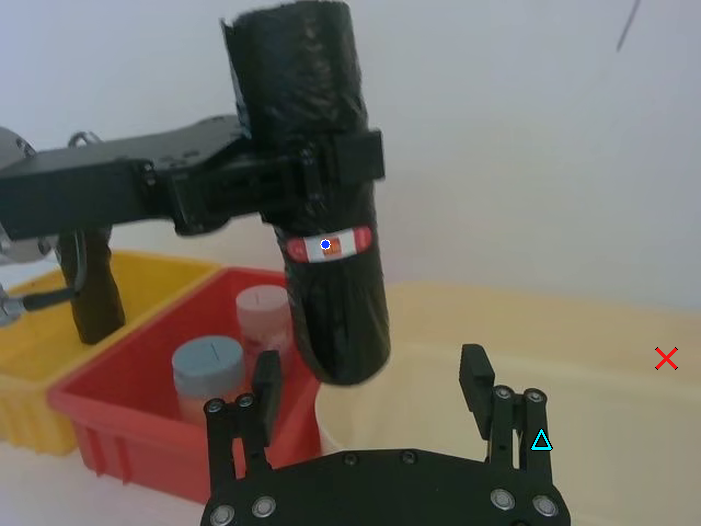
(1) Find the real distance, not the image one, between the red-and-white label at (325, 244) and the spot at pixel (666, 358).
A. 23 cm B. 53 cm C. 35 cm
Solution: C
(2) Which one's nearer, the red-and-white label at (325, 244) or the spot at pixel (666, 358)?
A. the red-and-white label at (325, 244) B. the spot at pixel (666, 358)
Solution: A
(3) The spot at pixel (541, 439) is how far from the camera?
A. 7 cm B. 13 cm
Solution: B
